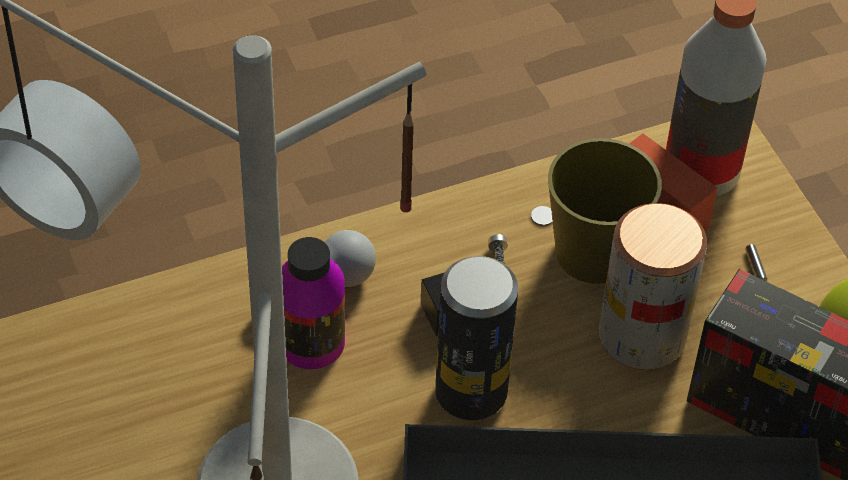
**Question:** The can at (x=651, y=285) closer than 250 centimetres to the lens? Write 1 for yes and 0 for no.
**Answer:** 1

**Question:** Compute the depth of pixel (x=717, y=65) in camera coordinates. (Unit: centimetres) Round it. Spell it out.
**Answer:** One hundred forty-eight centimetres

**Question:** how far away is the bottle at (x=718, y=94) from the camera in this shot
(Unit: centimetres) Round it. Spell it out.
**Answer:** One hundred fifty centimetres

**Question:** Quick one: pixel (x=546, y=153) or pixel (x=219, y=285), which is farther out from the camera?
**Answer:** Pixel (x=546, y=153)

**Question:** What's the camera depth reading for the cup at (x=598, y=195), in centimetres? Round it. Spell it out.
**Answer:** One hundred fifty-five centimetres

**Question:** Range to pixel (x=767, y=131), in centimetres? Round it. Spell it out.
**Answer:** Two hundred sixty-two centimetres

**Question:** Which is nearer in depth, pixel (x=749, y=432) or pixel (x=378, y=64)?
**Answer:** Pixel (x=749, y=432)

**Question:** Find the depth of pixel (x=16, y=103). (Unit: centimetres) Round it. Spell it out.
**Answer:** One hundred twenty-eight centimetres

